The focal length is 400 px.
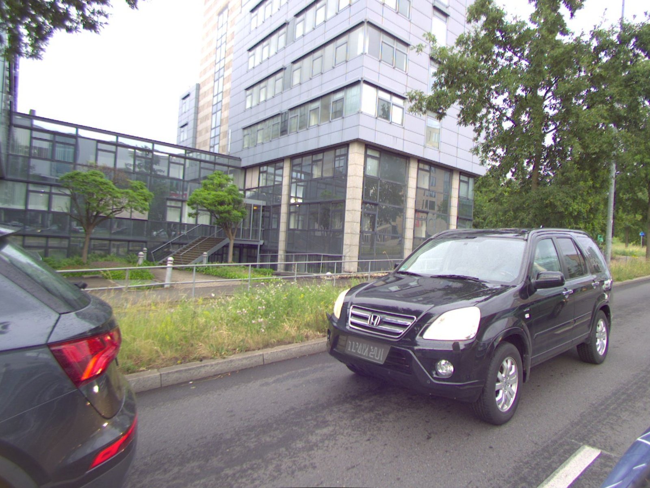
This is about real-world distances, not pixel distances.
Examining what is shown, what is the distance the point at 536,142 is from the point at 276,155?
21.1 metres

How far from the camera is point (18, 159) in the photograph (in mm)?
25920

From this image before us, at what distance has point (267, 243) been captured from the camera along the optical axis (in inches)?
1270

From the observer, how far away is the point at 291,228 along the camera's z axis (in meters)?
29.6

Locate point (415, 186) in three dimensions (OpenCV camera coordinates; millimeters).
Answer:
(6151, -3774, 27345)

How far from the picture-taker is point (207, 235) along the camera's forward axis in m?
33.8

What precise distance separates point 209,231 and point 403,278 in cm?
3150

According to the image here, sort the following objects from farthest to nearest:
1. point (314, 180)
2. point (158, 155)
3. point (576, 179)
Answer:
point (158, 155) → point (314, 180) → point (576, 179)

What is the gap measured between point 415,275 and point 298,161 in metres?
28.1

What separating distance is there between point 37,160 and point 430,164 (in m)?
26.5

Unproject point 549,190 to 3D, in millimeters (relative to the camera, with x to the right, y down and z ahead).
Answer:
(6868, -1590, 12315)

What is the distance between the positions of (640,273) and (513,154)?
943 cm

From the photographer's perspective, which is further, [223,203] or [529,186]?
[223,203]

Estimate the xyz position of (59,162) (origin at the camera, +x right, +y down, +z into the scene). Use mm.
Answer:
(-17952, -5327, 27270)

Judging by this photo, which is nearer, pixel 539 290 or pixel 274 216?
pixel 539 290

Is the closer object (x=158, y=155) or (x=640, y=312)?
(x=640, y=312)

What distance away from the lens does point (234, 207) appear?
2701 centimetres

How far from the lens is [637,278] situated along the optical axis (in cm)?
1546

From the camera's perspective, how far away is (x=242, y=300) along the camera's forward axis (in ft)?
21.8

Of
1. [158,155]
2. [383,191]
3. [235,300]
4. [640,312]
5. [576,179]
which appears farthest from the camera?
[158,155]

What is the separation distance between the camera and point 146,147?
30.5 m

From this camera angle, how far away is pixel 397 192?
87.0 feet

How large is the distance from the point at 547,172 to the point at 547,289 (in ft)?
36.2
